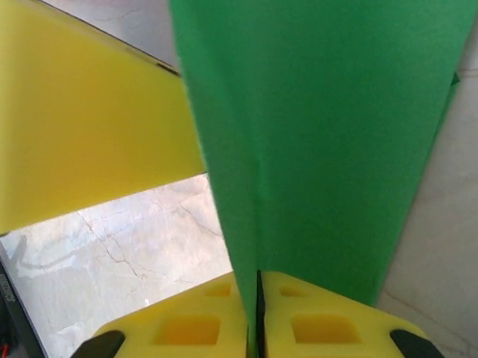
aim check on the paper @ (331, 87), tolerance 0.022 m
no
